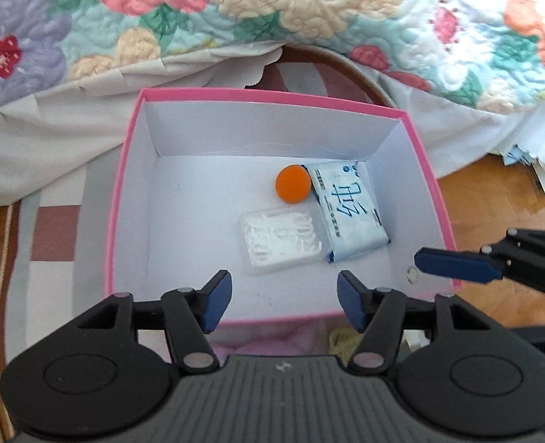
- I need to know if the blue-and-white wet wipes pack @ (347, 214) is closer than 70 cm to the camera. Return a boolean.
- true
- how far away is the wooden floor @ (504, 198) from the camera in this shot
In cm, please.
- 45.7 cm from the camera.
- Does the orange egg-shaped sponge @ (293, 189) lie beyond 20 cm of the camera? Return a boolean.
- true
